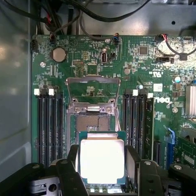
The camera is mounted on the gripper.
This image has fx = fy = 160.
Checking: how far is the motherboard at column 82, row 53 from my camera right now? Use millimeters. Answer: That's 235 mm.
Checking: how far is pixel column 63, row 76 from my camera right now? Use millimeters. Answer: That's 235 mm.
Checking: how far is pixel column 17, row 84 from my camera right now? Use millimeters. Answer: That's 194 mm.
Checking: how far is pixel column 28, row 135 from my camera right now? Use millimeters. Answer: That's 229 mm.
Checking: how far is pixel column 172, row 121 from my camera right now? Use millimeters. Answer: That's 242 mm.
